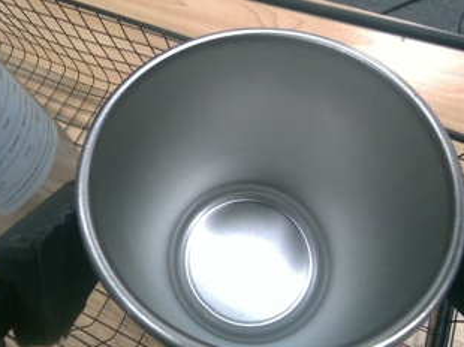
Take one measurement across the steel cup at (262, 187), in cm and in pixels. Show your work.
True size ~ 8.0 cm
Opposite edges: (77, 187), (463, 187)
Size in the image = 463 - 77 = 386 px
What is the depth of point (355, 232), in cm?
9.4
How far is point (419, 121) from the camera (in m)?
0.08
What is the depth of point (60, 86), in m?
0.24
